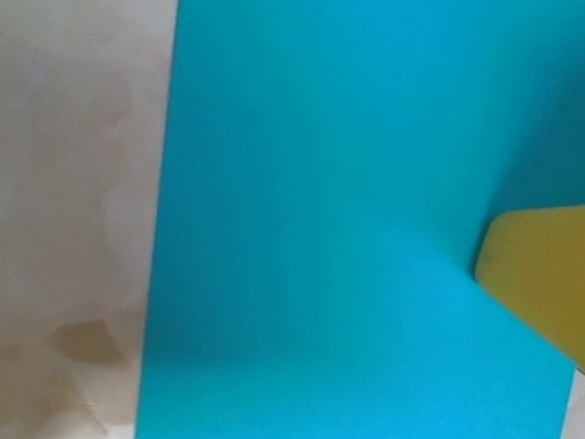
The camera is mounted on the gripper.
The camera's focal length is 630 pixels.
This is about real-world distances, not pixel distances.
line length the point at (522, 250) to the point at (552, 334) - 1.8 cm
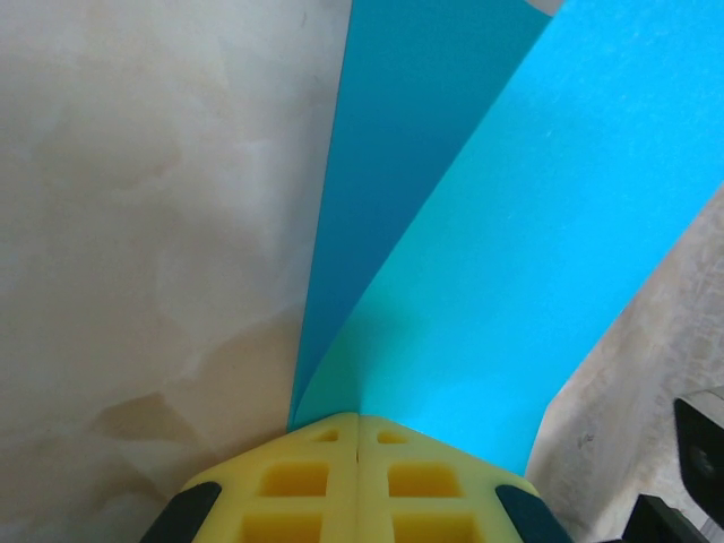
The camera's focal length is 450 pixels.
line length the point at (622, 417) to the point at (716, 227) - 11.6 cm
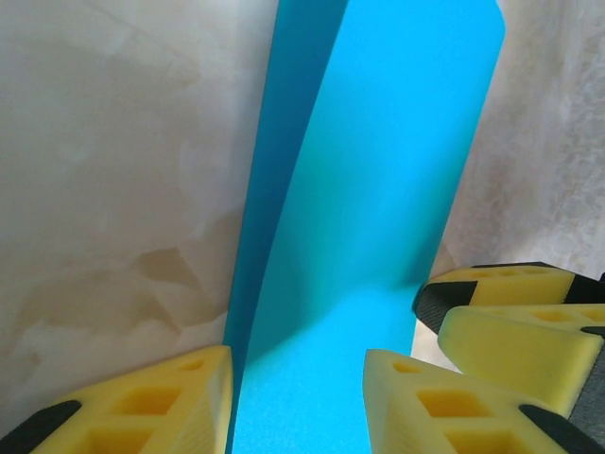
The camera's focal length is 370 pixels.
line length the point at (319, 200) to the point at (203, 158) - 3.3 cm
